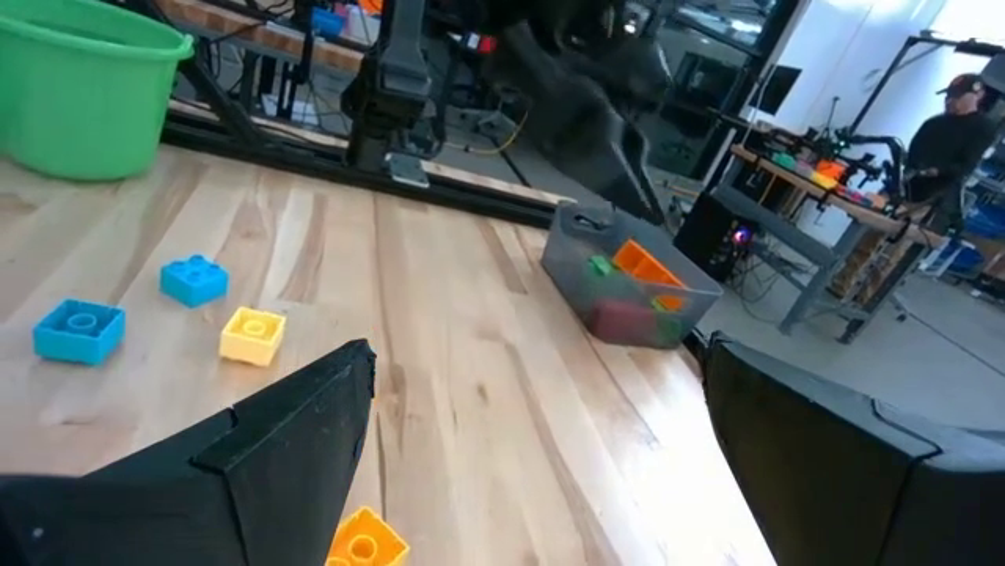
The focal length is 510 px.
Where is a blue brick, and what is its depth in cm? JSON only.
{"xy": [79, 335], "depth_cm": 28.7}
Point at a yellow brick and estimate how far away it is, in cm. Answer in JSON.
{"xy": [253, 330], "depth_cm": 34.4}
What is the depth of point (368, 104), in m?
0.611
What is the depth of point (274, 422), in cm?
6.9
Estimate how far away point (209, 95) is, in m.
0.579
